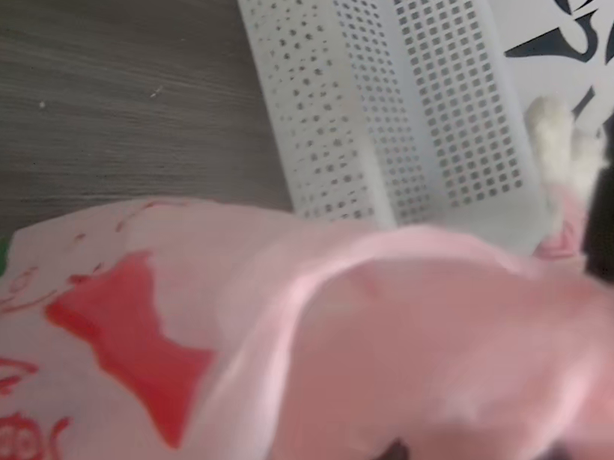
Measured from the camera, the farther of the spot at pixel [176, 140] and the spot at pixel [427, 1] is the spot at pixel [427, 1].
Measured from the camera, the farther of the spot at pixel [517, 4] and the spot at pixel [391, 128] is the spot at pixel [517, 4].
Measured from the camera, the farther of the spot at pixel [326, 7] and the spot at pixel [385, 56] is the spot at pixel [385, 56].
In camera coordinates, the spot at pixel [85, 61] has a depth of 11.9 inches.
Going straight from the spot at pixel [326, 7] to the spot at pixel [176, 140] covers 4.6 inches.
